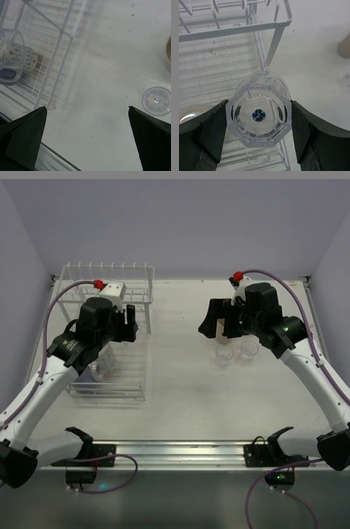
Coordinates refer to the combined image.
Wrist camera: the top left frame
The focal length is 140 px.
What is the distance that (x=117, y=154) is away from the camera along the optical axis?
38.3 centimetres

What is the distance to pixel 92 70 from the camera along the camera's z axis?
431 mm

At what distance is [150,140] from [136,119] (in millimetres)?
30

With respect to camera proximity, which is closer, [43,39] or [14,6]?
[43,39]

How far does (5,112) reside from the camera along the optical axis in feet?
1.916

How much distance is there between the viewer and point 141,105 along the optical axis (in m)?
0.365

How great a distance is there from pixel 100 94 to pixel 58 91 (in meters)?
0.150

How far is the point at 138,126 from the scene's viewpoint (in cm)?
11.9

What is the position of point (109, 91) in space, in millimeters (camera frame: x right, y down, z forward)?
(69, 17, 404)

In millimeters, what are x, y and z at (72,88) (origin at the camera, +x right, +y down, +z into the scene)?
(-41, 9, 456)

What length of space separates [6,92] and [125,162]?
51.9cm

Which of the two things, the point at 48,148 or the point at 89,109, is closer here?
the point at 89,109

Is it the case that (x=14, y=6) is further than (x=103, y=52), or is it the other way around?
(x=14, y=6)

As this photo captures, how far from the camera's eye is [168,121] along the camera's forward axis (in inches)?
13.28

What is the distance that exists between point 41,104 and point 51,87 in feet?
0.230

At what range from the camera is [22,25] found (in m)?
0.571

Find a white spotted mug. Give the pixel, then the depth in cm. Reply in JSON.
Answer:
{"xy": [21, 59], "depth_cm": 41.6}

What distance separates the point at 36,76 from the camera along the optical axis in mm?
525
